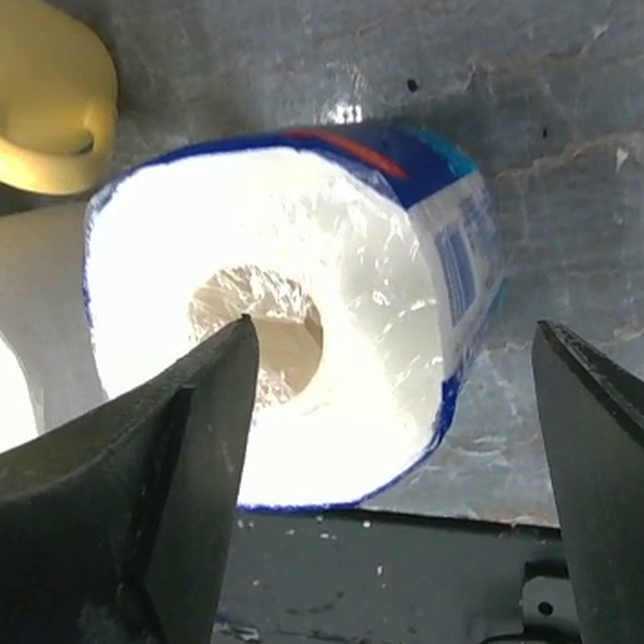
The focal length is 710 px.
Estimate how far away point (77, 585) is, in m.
0.067
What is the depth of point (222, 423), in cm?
11.9
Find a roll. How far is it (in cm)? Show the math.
Position in the image: (352, 234)
Opposite edges: (284, 134), (310, 506)
Size in the image = sqrt((310 - 284)^2 + (506 - 134)^2) = 373 px
True size: about 9.9 cm
Distance = focal length * true size / size in the image = 710 * 9.9 / 373 = 18.8 cm
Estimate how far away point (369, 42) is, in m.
0.275
